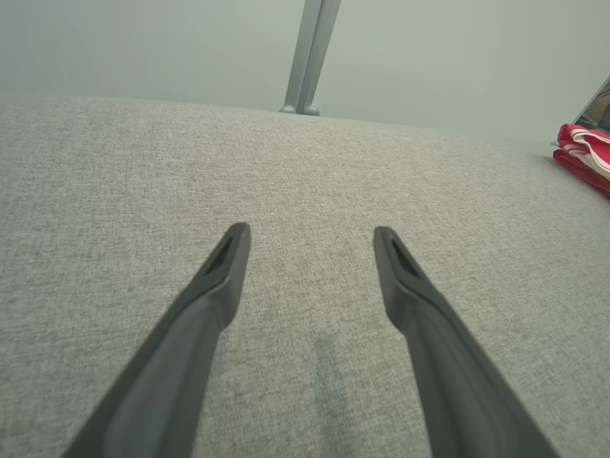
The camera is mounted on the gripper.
Depth to the spot at pixel (515,67), please.
A. 1.297 metres
B. 0.411 metres
C. 0.730 metres
C
Depth to the spot at pixel (600,154), please.
A. 0.093 metres
B. 0.366 metres
C. 0.147 metres
D. 0.232 metres
B
Depth to the spot at pixel (208,305), please.
A. 0.074 metres
B. 0.158 metres
A
Depth to the spot at pixel (581,138), please.
A. 0.672 metres
B. 0.374 metres
B
Depth to the spot at pixel (212,397), please.
A. 0.065 metres
B. 0.110 metres
C. 0.022 metres
D. 0.038 metres
B
Depth to the spot at pixel (43,298), please.
A. 0.070 metres
B. 0.197 metres
C. 0.331 metres
D. 0.117 metres
D
